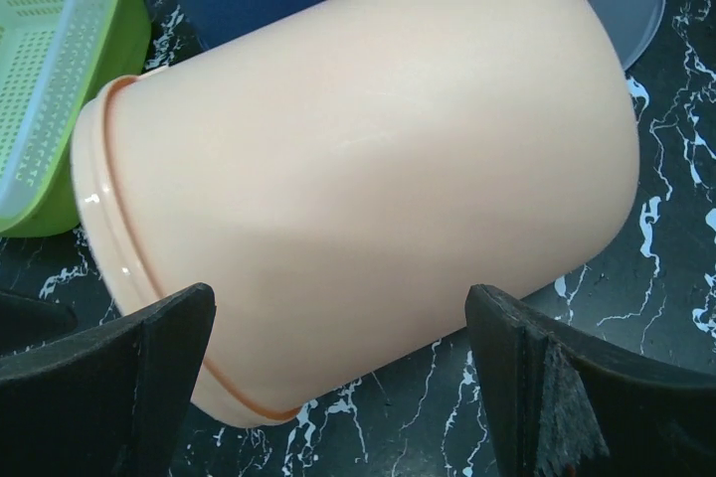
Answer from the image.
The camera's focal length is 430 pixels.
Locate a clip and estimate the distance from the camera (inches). not visible
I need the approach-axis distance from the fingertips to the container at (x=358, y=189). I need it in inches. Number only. 2.0
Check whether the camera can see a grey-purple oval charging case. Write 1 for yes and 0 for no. 0
